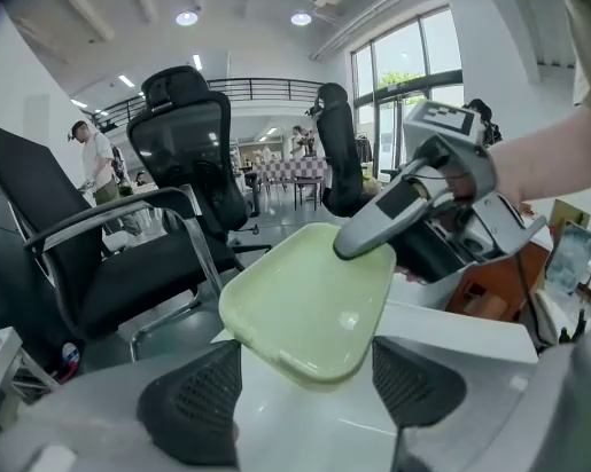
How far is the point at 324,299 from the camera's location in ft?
0.349

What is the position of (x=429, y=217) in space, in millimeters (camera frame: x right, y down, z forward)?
(123, -20, 135)

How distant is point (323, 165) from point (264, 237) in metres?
1.055

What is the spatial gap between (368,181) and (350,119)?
41.4 centimetres

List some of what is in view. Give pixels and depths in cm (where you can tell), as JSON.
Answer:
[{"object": "white sink", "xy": [460, 333]}, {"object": "pale green soap dish", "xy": [304, 305], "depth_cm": 10.4}, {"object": "bare forearm", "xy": [546, 160]}]

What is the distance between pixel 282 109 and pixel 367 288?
6.220 metres

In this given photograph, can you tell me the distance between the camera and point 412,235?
14.1 centimetres

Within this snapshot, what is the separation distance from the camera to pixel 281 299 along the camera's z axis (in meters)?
0.107

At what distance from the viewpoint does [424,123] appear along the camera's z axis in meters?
0.111

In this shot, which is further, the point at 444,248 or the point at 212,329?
the point at 212,329

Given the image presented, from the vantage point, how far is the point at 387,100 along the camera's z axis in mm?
3467

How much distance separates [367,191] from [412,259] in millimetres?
1048

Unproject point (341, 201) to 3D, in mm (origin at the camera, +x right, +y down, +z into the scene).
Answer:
(287, -223, 1062)

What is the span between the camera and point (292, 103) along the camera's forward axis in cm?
481.4

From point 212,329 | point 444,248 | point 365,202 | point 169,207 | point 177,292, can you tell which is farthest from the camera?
point 365,202

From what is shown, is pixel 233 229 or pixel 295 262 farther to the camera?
pixel 233 229

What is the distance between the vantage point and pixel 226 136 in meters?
0.668

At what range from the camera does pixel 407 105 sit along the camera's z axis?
121.38 inches
